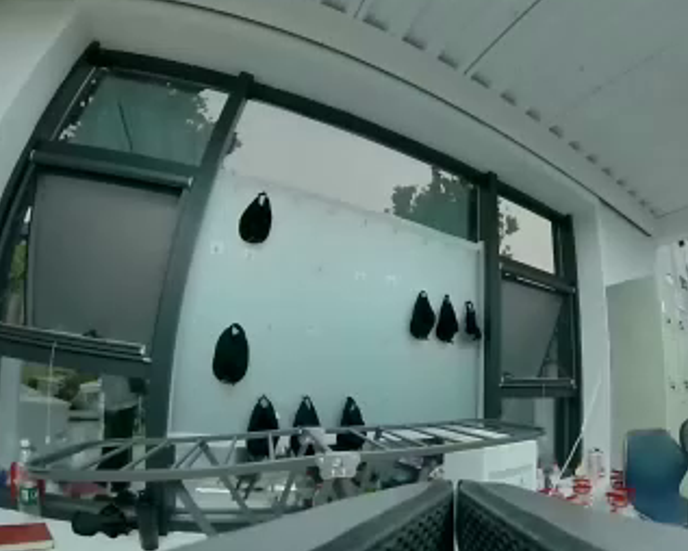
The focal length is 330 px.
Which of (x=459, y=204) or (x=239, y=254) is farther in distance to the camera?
(x=459, y=204)

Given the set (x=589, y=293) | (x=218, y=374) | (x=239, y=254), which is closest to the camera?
(x=218, y=374)

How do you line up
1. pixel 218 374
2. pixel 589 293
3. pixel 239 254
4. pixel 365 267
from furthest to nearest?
pixel 589 293 > pixel 365 267 > pixel 239 254 > pixel 218 374

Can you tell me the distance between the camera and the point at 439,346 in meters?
1.787

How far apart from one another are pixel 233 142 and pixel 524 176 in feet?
6.297

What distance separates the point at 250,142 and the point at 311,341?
1.114 m

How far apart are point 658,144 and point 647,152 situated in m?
0.123

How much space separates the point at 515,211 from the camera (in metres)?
2.360

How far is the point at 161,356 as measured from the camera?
1.311 m

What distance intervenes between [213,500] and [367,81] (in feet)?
7.443

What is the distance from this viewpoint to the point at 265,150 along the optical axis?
1.833 m

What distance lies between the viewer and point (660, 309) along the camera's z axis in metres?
1.453

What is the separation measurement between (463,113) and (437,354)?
4.874 feet

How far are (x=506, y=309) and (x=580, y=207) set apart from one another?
48.66 inches

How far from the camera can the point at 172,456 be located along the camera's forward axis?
1.305 metres

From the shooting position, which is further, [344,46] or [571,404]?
[571,404]

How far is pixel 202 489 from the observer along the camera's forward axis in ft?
4.687

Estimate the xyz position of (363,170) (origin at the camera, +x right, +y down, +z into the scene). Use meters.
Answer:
(0.100, -0.631, 1.985)

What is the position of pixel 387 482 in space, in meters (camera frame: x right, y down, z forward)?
(0.191, 1.178, 1.662)

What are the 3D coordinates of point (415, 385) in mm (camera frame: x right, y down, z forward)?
(367, 591, 1680)

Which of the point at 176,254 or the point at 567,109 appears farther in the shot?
the point at 567,109

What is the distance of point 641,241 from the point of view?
2405 millimetres

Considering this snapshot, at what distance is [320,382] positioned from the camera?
1.554m
